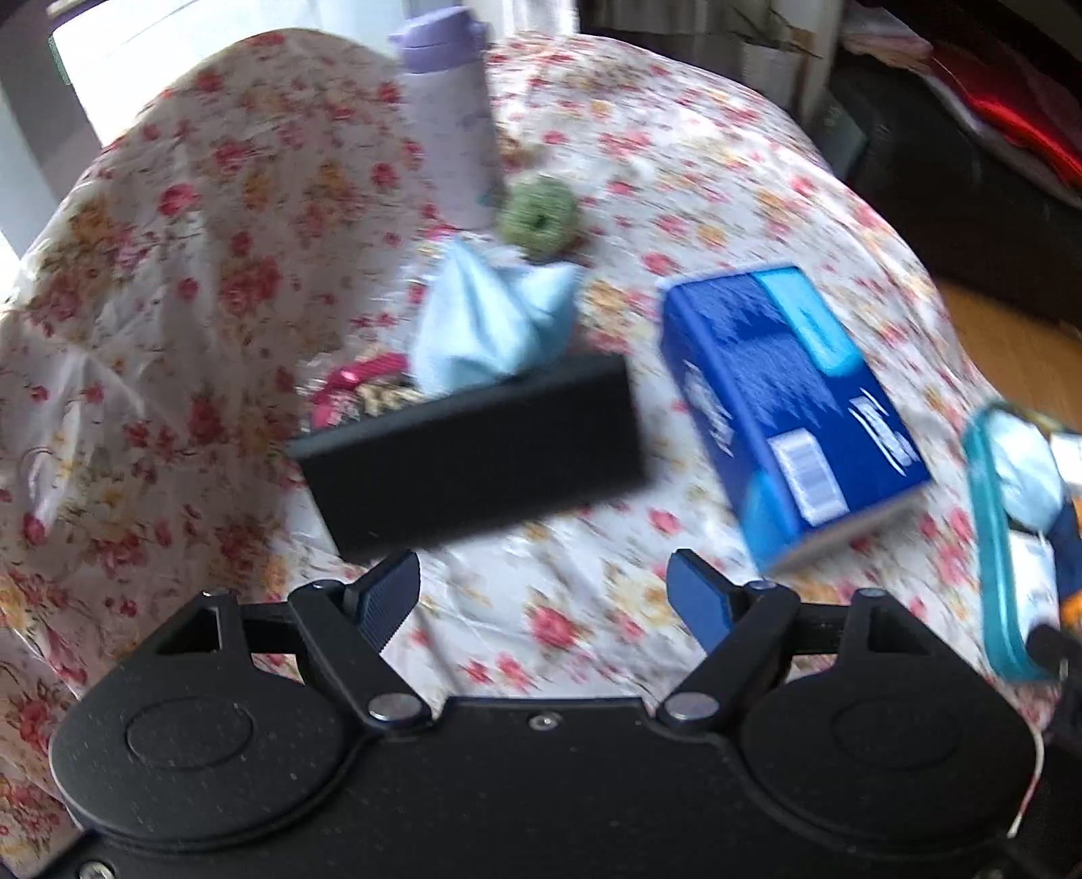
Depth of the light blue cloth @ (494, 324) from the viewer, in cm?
23.4 cm.
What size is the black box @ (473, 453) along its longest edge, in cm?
16.5 cm.
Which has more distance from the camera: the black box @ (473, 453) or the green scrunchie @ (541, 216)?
The green scrunchie.
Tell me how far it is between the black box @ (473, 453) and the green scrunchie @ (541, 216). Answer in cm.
19.5 cm.
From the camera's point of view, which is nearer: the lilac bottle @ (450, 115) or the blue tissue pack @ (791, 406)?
The blue tissue pack.
